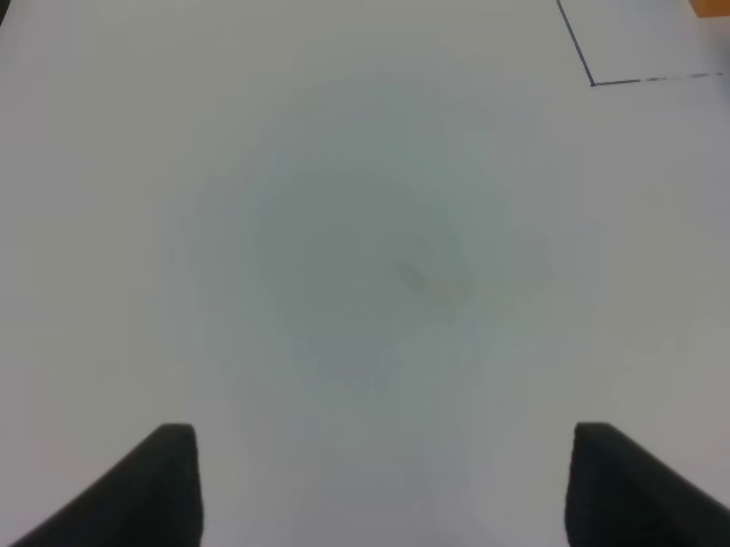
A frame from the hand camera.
Operator: closer to camera: the point at (153, 384) or the point at (420, 204)?
(1) the point at (420, 204)
(2) the point at (153, 384)
Robot: (2) the point at (153, 384)
Operator: Which object lies further away from the lens, the point at (241, 27) or the point at (285, 462)?
(1) the point at (241, 27)
(2) the point at (285, 462)
Robot: (1) the point at (241, 27)
Operator: Give me the depth of the point at (363, 245).
(1) 42.0 cm
(2) 72.0 cm
Robot: (1) 42.0 cm
Operator: Depth estimate for the point at (614, 319), please.
(1) 77.0 cm
(2) 38.5 cm
Robot: (2) 38.5 cm
Operator: Let me check the distance from the point at (285, 462) to the point at (241, 27).
(1) 16.8 cm
(2) 34.9 cm
Robot: (2) 34.9 cm
Operator: Work out how far the point at (229, 309) is from the camera's viewpoint.
(1) 18.6 cm
(2) 39.7 cm
Robot: (2) 39.7 cm
Operator: how far is it the point at (614, 319) to the point at (363, 245)
(1) 84.0 cm
(2) 47.2 cm
(3) 26.5 cm
(4) 14.9 cm
Robot: (4) 14.9 cm
